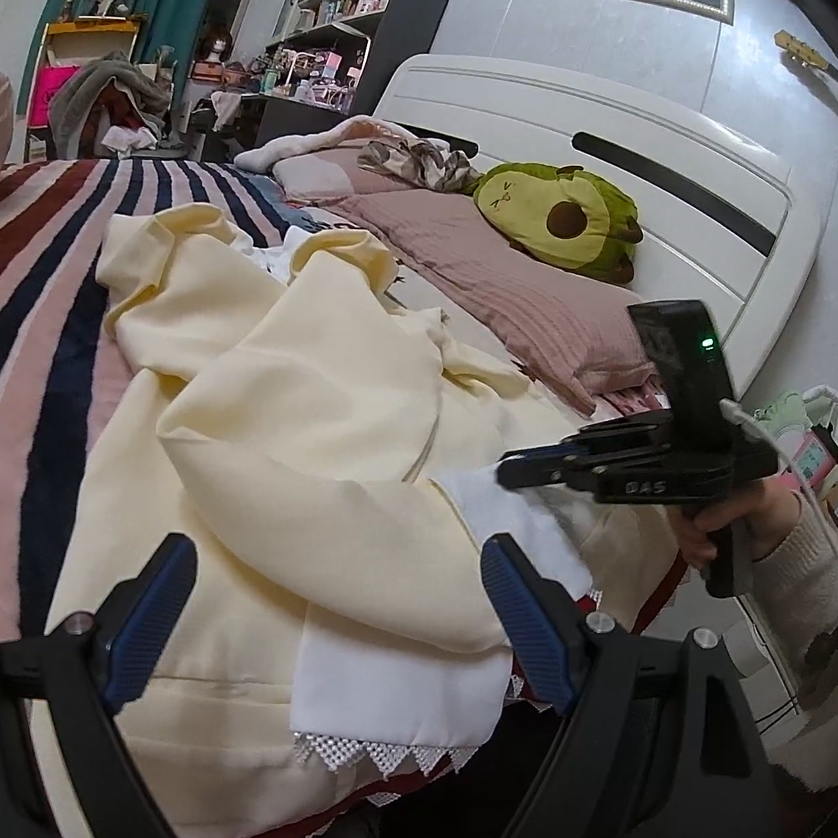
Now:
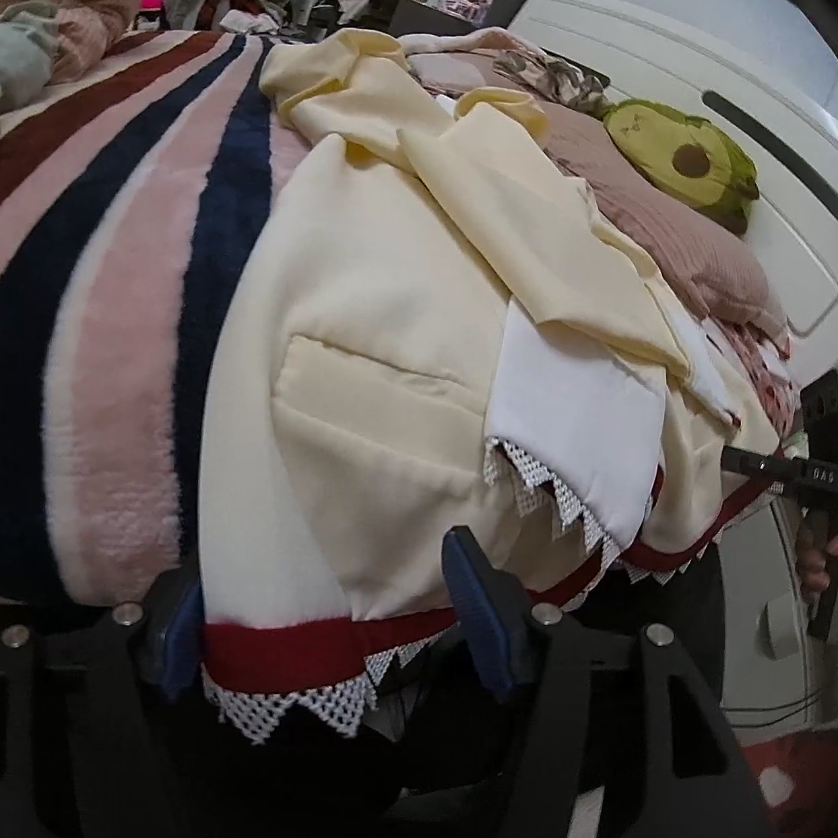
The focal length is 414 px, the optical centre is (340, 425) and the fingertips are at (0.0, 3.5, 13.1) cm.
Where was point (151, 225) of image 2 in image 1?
out of view
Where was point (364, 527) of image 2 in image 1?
[197, 796]
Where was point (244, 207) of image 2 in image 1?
[55, 511]
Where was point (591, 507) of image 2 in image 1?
[422, 744]
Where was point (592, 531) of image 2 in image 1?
[429, 757]
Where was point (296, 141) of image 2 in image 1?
[120, 365]
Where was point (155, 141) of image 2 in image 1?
out of view
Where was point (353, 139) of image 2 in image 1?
[165, 371]
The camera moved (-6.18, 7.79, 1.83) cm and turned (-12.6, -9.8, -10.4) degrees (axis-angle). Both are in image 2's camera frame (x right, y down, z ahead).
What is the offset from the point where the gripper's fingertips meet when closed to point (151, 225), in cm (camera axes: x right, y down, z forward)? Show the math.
Match in image 1: out of view, so can't triangulate
Depth by eye ~ 13.7 cm
Right of the camera ~ -7.5 cm
Down from the camera ~ -7.9 cm
Offset = (right, down, depth) - fingertips = (-7.5, -7.9, 13.7) - (0.0, 3.5, 13.1) = (-7.5, -11.4, 0.6) cm
Would closing now pinch that exact spot? no
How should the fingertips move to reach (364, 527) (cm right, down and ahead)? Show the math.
Match in image 1: (197, 796)
Lens distortion: too large to triangulate
Depth by eye ~ 11.7 cm
Right of the camera = (x - centre x) * depth / focal length = (364 - 340) * 11.7 / 414 = 0.7 cm
Down from the camera = (y - centre y) * depth / focal length = (527 - 425) * 11.7 / 414 = 2.9 cm
Offset = (right, down, depth) - fingertips = (0.7, 2.9, 11.7) - (0.0, 3.5, 13.1) = (0.7, -0.6, -1.4) cm
Would closing now pinch that exact spot? yes
